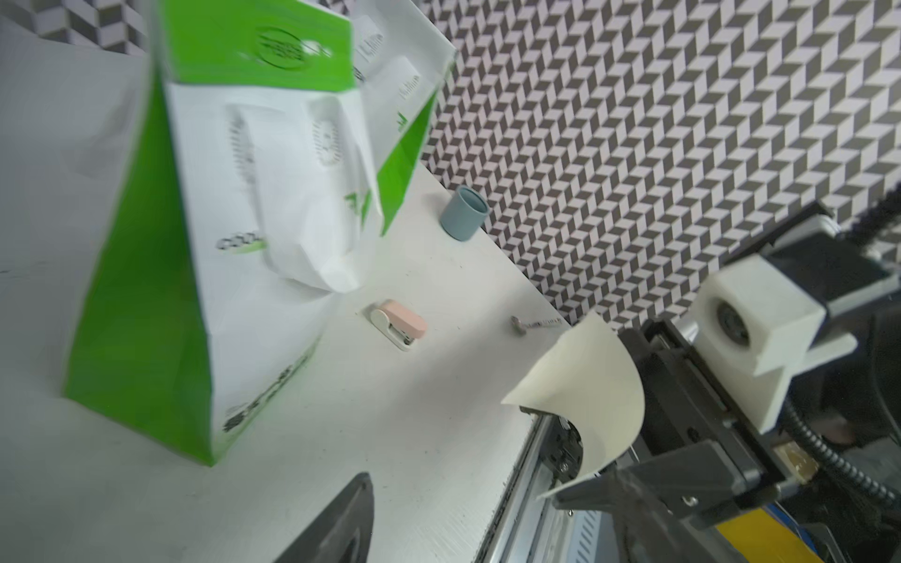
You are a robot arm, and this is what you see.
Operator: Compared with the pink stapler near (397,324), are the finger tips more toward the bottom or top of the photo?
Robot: bottom
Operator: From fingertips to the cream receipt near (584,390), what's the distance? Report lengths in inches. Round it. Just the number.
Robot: 3
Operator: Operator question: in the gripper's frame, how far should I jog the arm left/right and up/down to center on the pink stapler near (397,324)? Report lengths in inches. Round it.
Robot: left: 4; down: 4
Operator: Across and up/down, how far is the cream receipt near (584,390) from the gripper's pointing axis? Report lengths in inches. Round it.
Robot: right: 2; down: 1
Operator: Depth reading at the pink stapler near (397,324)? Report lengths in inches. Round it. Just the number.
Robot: 16
